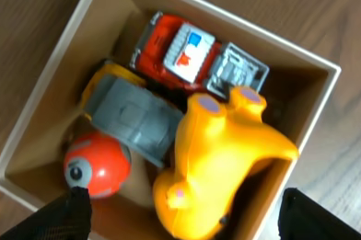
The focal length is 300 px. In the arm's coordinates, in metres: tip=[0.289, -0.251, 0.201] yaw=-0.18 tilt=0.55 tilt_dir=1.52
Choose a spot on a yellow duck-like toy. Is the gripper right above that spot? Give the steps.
Yellow duck-like toy: pixel (219, 157)
Where the gripper would land: (189, 165)
Gap right in the image ≈ 0.018 m
Gap up in the image ≈ 0.005 m
Image right, in the arm's axes = (cos(yaw), sin(yaw)) = (cos(-0.18), sin(-0.18)) = (0.984, -0.179)
Image up, in the arm's axes = (-sin(yaw), cos(yaw)) = (0.179, 0.984)
Move = gap right · image right + gap up · image up = 0.018 · (0.984, -0.179) + 0.005 · (0.179, 0.984) = (0.019, 0.002) m
New position = tip + move = (0.289, -0.251) + (0.019, 0.002) = (0.308, -0.249) m
Length of the move = √(0.019² + 0.002²) = 0.019 m
Lined up (within 0.02 m)? 0.019 < 0.02, so yes
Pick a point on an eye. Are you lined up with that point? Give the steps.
Eye: pixel (76, 173)
Where the gripper would land: (189, 165)
Gap right in the image ≈ -0.091 m
Gap up in the image ≈ -0.014 m
Image right, in the arm's axes = (cos(yaw), sin(yaw)) = (cos(-0.18), sin(-0.18)) = (0.984, -0.179)
Image up, in the arm's axes = (-sin(yaw), cos(yaw)) = (0.179, 0.984)
Move = gap right · image right + gap up · image up = -0.091 · (0.984, -0.179) + (-0.014) · (0.179, 0.984) = (-0.092, 0.003) m
New position = tip + move = (0.289, -0.251) + (-0.092, 0.003) = (0.197, -0.248) m
Length of the move = √((-0.092)² + 0.003²) = 0.092 m
Lined up (within 0.02 m)? 0.092 ≥ 0.02, so no
